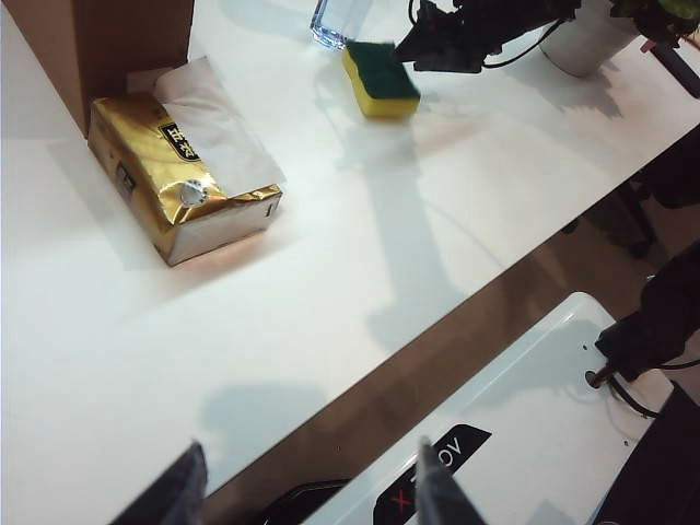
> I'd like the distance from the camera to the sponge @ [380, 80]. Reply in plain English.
In this image, the depth of the sponge @ [380, 80] is roughly 61.5 centimeters.
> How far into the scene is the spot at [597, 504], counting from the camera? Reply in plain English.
Along the camera's viewing axis, the spot at [597, 504] is 45.7 centimeters out.
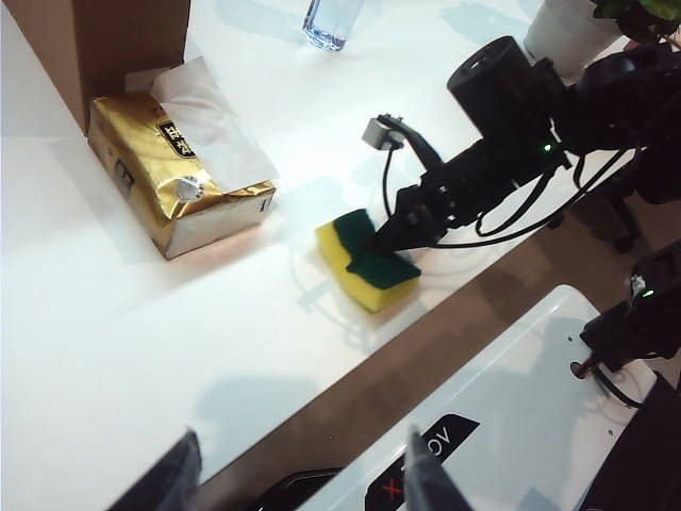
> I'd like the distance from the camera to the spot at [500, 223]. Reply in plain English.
In this image, the depth of the spot at [500, 223] is roughly 61.6 centimeters.
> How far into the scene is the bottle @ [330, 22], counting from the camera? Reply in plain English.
Along the camera's viewing axis, the bottle @ [330, 22] is 62.8 centimeters out.
